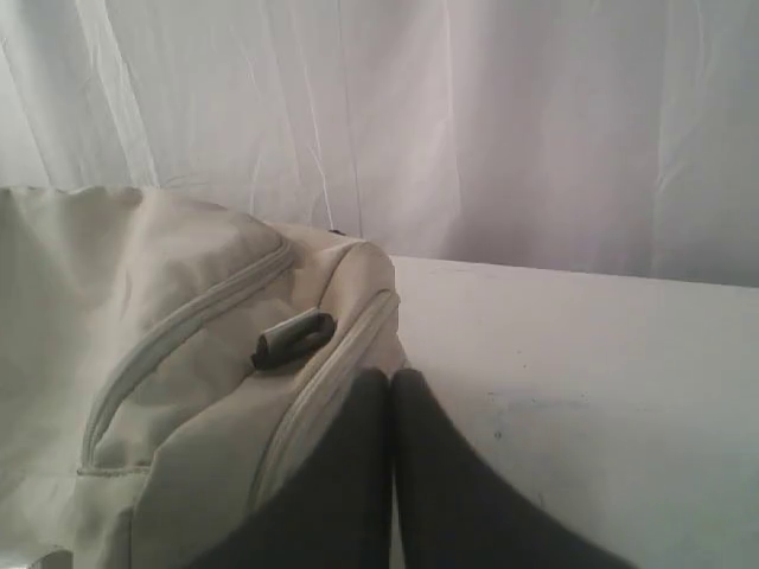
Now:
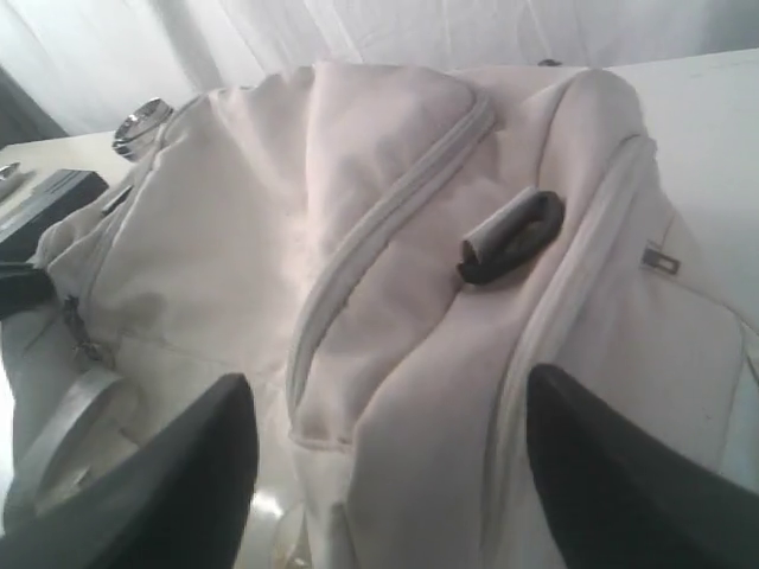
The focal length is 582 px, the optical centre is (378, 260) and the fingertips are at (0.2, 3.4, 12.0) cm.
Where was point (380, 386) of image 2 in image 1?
[179, 427]
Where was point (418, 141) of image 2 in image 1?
[234, 262]
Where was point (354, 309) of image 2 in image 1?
[161, 374]
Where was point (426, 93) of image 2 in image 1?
[245, 230]
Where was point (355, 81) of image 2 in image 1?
[186, 208]
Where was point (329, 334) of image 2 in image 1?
[136, 390]
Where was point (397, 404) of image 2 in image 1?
[194, 437]
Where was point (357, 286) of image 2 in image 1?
[167, 358]
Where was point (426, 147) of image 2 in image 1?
[241, 267]
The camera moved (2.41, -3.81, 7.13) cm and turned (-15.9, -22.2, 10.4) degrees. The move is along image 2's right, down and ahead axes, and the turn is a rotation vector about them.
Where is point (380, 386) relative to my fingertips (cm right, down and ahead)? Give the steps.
In image 1: (179, 427)
Lens distortion: small
Without the rotation = (179, 427) rotated by (15.9, 22.2, -10.4) degrees = (431, 267)
Disparity in y = 267 - 386 = -119 px
Pixels from centre = 267 - 260 = 7 px
Depth = (focal length * move down - pixels from centre * move ahead) / disparity = (582 * (-3.81) - 7 * 7.13) / (-119) = (-2217.42 - 49.91) / (-119) = -2267.33 / (-119) = 19.1 cm
Right of the camera = (x - centre x) * depth / focal length = (380 - 378) * 19.1 / 582 = 0.1 cm
Down from the camera = (y - centre y) * depth / focal length = (386 - 260) * 19.1 / 582 = 4.1 cm
From the fingertips = (right, down, depth) - fingertips = (0.1, 4.1, 19.1) - (0.2, 3.4, 12.0) = (-0.1, 0.7, 7.1) cm
Between the fingers? no
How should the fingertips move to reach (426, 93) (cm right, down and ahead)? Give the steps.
In image 1: (245, 230)
Lens distortion: small
Without the rotation = (245, 230) rotated by (15.9, 22.2, -10.4) degrees = (454, 67)
Disparity in x = 454 - 426 = 28 px
Pixels from centre = 454 - 378 = 76 px
Depth = (focal length * move right - pixels from centre * move ahead) / disparity = (582 * 2.41 - 76 * 7.13) / 28 = (1402.62 - 541.88) / 28 = 860.74 / 28 = 30.7 cm
Right of the camera = (x - centre x) * depth / focal length = (426 - 378) * 30.7 / 582 = 2.5 cm
Down from the camera = (y - centre y) * depth / focal length = (93 - 260) * 30.7 / 582 = -8.8 cm
From the fingertips = (right, down, depth) - fingertips = (2.5, -8.8, 30.7) - (0.2, 3.4, 12.0) = (2.3, -12.2, 18.7) cm
Between the fingers? no
